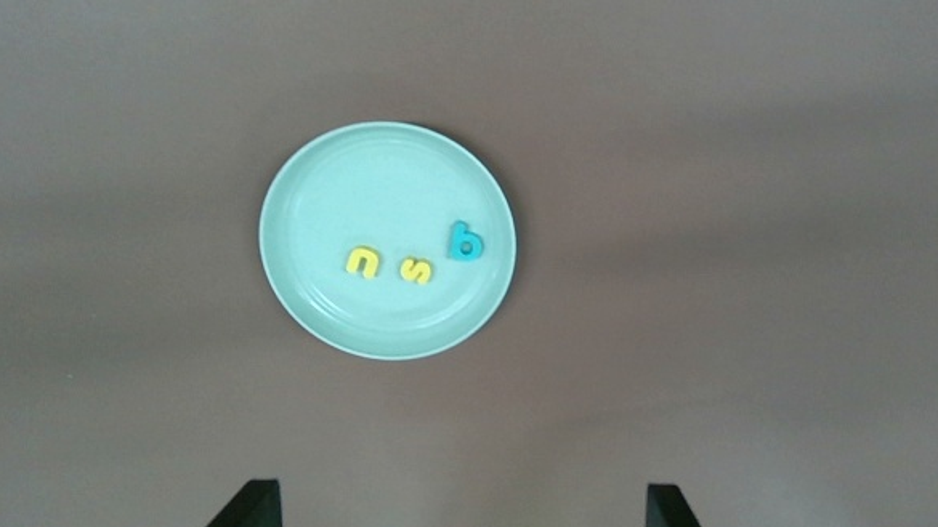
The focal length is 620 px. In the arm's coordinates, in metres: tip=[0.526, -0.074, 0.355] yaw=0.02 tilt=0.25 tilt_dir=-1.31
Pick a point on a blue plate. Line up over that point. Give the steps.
Blue plate: pixel (390, 241)
Spot straight below the gripper: (463, 189)
Offset right in the picture ≈ -0.061 m
Offset up in the picture ≈ -0.042 m
Picture right, in the arm's axes = (cos(yaw), sin(yaw)) = (cos(0.02), sin(0.02)) = (1.000, 0.020)
Picture up, in the arm's axes = (-sin(yaw), cos(yaw)) = (-0.020, 1.000)
Move = offset right * picture right + offset up * picture up = -0.061 * (1.000, 0.020) + (-0.042) * (-0.020, 1.000) = (-0.060, -0.043) m
Target = tip + move = (0.526, -0.074) + (-0.060, -0.043) = (0.466, -0.117) m
Distance to move = sqrt((-0.060)^2 + (-0.043)^2) = 0.074 m
Lined up before moving (within 0.02 m)? 0.074 >= 0.02, so no
